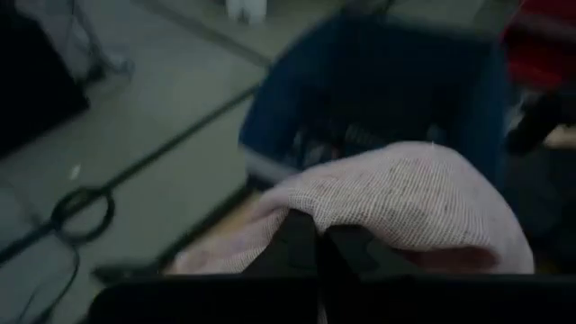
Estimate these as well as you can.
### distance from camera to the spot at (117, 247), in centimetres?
Roughly 134.0 cm from the viewpoint.

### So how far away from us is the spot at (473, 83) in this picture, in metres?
Approximately 0.485 m.

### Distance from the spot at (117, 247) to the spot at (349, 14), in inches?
approx 54.6 in

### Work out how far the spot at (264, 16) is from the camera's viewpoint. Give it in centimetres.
That's 268.6 cm.

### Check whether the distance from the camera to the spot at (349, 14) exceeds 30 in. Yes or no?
No

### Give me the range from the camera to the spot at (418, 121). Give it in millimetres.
Estimated at 564 mm.

